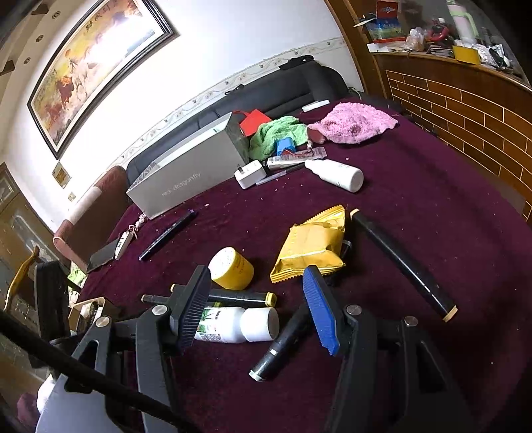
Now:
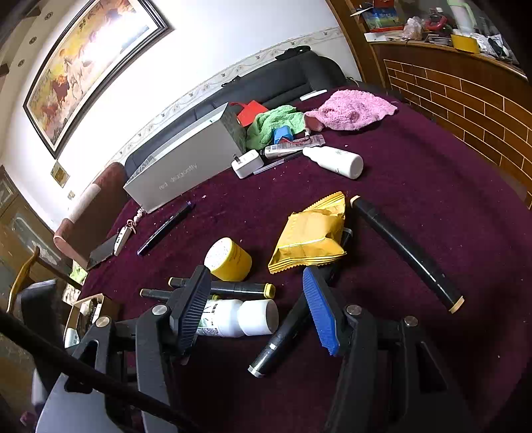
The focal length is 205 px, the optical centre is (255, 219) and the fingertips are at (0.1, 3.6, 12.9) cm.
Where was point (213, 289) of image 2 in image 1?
[215, 297]
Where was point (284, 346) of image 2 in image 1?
[284, 351]
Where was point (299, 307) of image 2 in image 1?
[299, 314]
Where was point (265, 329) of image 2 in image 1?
[267, 336]
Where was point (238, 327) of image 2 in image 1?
[241, 333]
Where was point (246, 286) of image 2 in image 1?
[248, 295]
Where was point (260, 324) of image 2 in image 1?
[261, 331]
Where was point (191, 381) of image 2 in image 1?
[192, 385]
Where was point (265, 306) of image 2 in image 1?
[266, 313]
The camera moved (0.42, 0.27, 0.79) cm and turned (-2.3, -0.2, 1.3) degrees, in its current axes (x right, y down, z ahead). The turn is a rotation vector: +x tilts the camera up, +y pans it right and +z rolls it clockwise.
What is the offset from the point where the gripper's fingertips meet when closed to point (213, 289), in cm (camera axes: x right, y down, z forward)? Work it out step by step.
In image 1: (215, 297)
Lens distortion: small
With the camera's turn undone = (215, 297) rotated by (2.3, 0.2, -1.3) degrees = (218, 289)
Shift in x = 218 − 213 = 5 px, too small to triangulate
Estimated depth ≈ 19.8 cm
Right of the camera ≈ -4.3 cm
Down from the camera ≈ 7.2 cm
Offset = (right, down, depth) − fingertips = (-4.3, 7.2, 19.8) − (0.1, 3.6, 12.9) = (-4.4, 3.6, 6.9) cm
Would closing now pinch that exact spot? no
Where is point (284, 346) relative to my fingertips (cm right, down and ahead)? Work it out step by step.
In image 1: (284, 351)
Lens distortion: too large to triangulate
Estimated depth ≈ 13.0 cm
Right of the camera ≈ 2.1 cm
Down from the camera ≈ 9.4 cm
Offset = (right, down, depth) − fingertips = (2.1, 9.4, 13.0) − (0.1, 3.6, 12.9) = (2.0, 5.8, 0.1) cm
Would closing now pinch that exact spot? no
